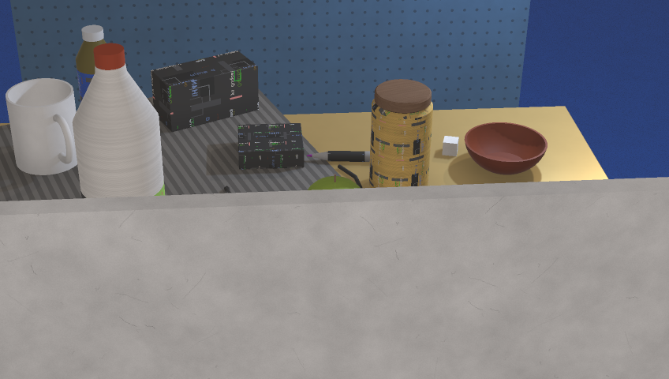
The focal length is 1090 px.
[INFO] the surface at 525,282 distance from lens: 0.91 metres
[INFO] the box at 205,90 distance from viewpoint: 1.59 metres
[INFO] farthest of the mug at 42,125 and the surface at 377,226: the mug at 42,125
[INFO] range to the surface at 409,99: 1.38 metres
[INFO] straight-line distance the surface at 377,226 to the mug at 42,125: 0.73 metres
[INFO] sensor-to-block at 450,146 distance: 1.54 metres
[INFO] closer one (the surface at 270,359, the surface at 271,187): the surface at 270,359
[INFO] true distance the box at 205,90 to the jar at 401,134: 0.35 metres
